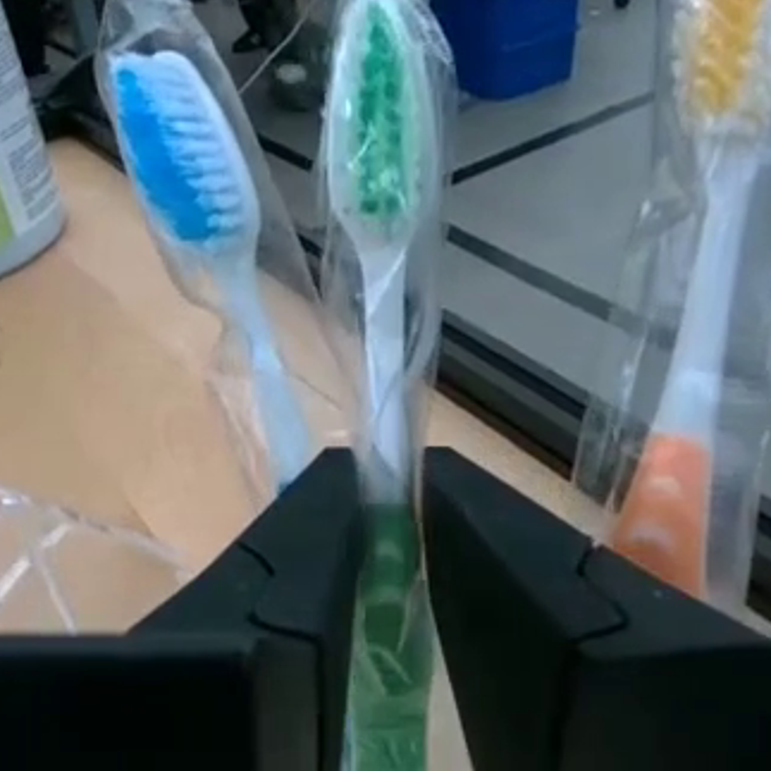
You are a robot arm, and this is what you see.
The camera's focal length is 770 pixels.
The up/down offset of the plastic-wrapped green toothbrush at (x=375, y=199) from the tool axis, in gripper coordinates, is 3.8 centimetres up.
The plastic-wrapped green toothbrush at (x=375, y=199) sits 3.8 centimetres from the gripper's fingertips.
